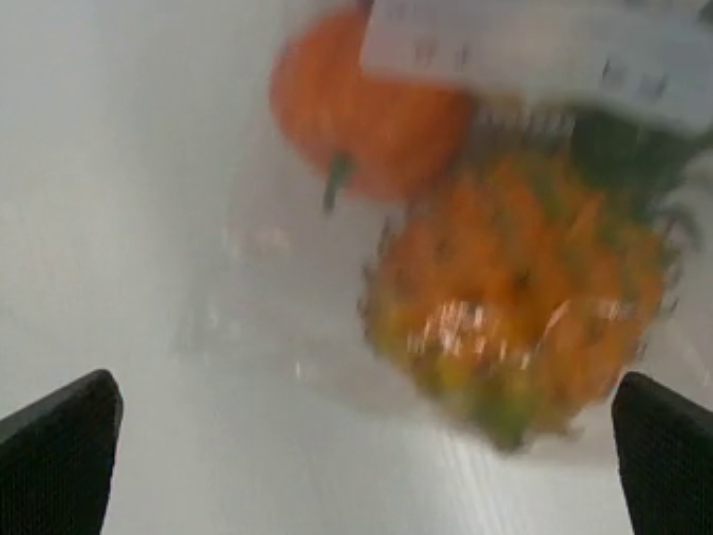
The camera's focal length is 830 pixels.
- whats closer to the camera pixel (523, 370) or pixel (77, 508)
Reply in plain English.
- The nearer to the camera, of pixel (523, 370) and pixel (77, 508), is pixel (77, 508).
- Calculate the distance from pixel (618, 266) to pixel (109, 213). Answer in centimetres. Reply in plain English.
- From pixel (618, 266) to pixel (109, 213) it is 25.4cm.
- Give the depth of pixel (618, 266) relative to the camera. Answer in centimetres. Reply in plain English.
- Looking through the camera, pixel (618, 266) is about 30.3cm away.
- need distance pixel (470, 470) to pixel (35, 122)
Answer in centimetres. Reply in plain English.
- The actual distance between pixel (470, 470) and pixel (35, 122) is close to 28.2cm.
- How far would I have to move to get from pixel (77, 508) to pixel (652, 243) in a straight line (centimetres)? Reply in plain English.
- The 3D distance between pixel (77, 508) and pixel (652, 243) comes to 24.4cm.
